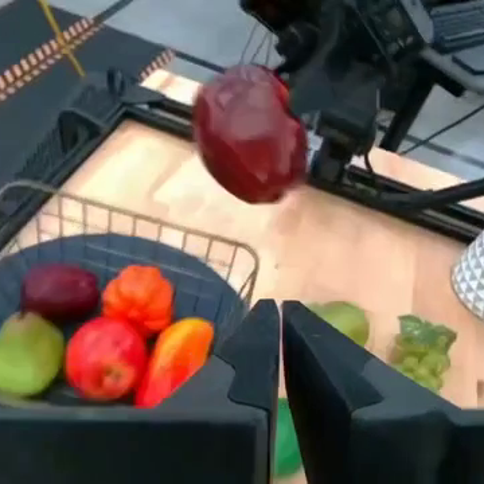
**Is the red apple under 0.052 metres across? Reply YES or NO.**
NO

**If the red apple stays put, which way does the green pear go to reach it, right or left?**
right

